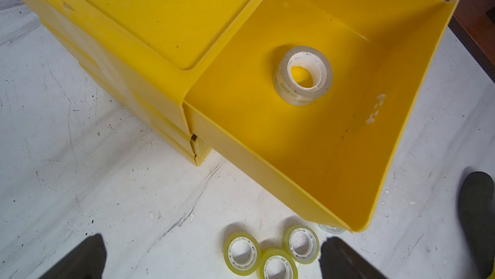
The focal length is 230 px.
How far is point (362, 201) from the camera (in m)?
0.12
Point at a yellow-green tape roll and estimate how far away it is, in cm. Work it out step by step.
Pixel: (277, 267)
Opposite edges: (258, 273), (297, 273)
Apparent size = 297 − 258 = 39 px
Actual size ≈ 4.9 cm
Depth = focal length × actual size ÷ apparent size = 230 × 4.9 ÷ 39 = 28.9 cm
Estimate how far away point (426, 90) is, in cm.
38.7
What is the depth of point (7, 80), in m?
0.37
